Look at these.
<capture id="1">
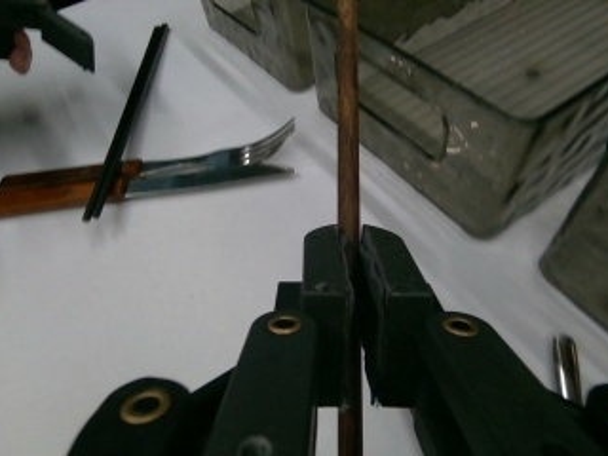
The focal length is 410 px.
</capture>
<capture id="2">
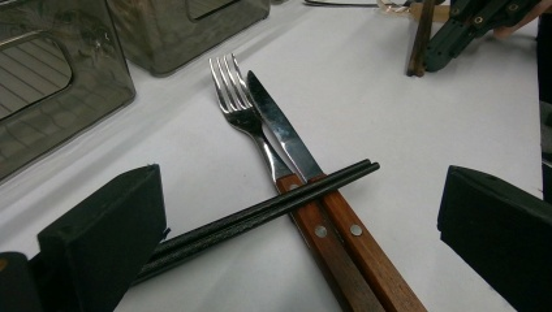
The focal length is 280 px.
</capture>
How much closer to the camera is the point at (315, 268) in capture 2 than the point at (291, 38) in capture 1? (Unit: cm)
12.8 cm
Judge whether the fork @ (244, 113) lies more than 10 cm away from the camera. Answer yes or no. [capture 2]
Yes
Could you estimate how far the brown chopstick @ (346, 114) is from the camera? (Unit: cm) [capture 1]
11.6 cm
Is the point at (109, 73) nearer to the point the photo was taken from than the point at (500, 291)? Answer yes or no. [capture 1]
No
